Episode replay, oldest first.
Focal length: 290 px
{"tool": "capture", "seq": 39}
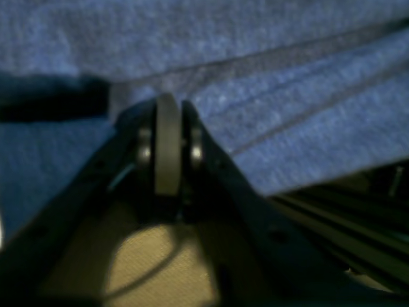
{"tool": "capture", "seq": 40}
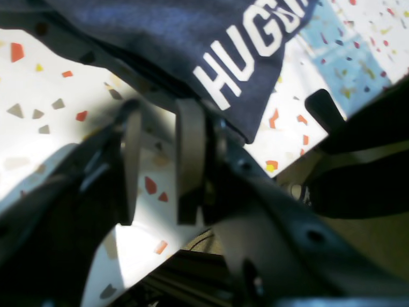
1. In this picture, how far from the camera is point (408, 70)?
14.3 inches
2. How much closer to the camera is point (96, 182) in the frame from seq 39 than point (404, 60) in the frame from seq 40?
11.4 inches
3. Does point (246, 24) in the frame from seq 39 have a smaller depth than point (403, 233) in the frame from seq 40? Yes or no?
Yes
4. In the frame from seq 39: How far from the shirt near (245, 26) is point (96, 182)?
3.4 inches
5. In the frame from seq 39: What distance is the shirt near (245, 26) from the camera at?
4.7 inches
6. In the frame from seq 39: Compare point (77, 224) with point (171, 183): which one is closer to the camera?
Point (77, 224)
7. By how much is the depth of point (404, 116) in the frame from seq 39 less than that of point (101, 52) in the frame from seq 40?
2.3 inches
